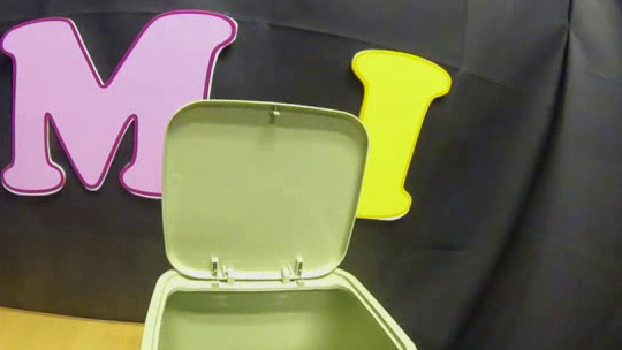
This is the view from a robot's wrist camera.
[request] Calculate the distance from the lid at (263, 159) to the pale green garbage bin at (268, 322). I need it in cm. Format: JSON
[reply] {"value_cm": 21.8}
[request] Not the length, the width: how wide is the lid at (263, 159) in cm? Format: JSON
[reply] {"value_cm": 18.9}
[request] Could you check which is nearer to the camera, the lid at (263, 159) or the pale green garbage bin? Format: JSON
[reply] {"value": "lid"}
